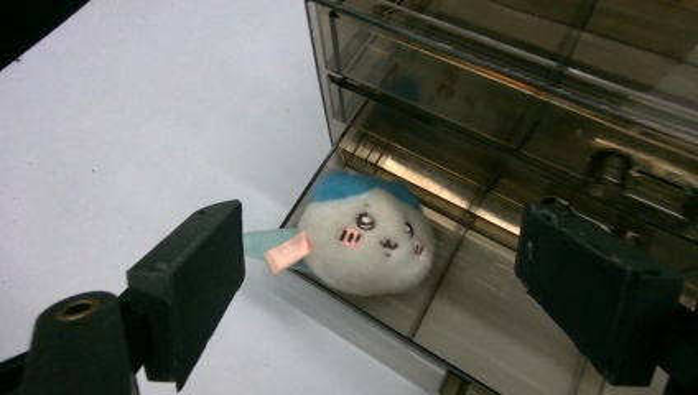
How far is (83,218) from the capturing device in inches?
8.02

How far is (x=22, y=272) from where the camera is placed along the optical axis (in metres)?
0.193

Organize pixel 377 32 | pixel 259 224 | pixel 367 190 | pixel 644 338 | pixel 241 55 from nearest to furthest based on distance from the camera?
pixel 644 338 < pixel 377 32 < pixel 367 190 < pixel 259 224 < pixel 241 55

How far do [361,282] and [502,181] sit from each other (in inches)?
2.87

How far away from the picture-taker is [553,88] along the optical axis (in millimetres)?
96

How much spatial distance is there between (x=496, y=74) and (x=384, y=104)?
0.160ft

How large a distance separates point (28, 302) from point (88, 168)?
7.9 centimetres

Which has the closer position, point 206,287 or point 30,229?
point 206,287

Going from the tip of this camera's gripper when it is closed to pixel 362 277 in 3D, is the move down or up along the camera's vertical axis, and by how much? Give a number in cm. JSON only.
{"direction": "down", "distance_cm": 2.5}

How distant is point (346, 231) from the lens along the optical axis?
0.142 meters

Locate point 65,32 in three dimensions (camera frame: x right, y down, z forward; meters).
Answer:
(-0.212, -0.123, 0.265)

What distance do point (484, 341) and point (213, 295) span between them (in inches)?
5.21

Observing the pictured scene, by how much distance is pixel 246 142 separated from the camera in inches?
8.54

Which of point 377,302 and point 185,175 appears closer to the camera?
point 377,302

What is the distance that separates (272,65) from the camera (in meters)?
0.240

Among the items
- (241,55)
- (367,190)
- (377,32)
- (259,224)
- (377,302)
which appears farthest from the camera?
(241,55)

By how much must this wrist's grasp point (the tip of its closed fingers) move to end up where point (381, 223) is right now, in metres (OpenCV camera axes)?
(0.004, 0.004, 0.033)

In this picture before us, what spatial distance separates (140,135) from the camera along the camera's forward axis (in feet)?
0.735

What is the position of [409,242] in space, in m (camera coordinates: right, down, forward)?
(0.025, 0.019, 0.149)

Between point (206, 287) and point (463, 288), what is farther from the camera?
point (463, 288)

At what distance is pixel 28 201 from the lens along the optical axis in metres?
0.210

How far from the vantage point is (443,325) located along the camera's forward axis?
0.544 feet

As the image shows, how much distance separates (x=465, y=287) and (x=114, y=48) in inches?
11.16

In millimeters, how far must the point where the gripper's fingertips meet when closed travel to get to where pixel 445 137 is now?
51

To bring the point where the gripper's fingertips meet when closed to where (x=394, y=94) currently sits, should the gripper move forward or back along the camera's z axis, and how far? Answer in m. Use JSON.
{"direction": "forward", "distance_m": 0.024}

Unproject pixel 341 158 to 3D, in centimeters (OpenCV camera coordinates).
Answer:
(-0.4, -2.0, 19.2)

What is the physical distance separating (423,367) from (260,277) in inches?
3.53
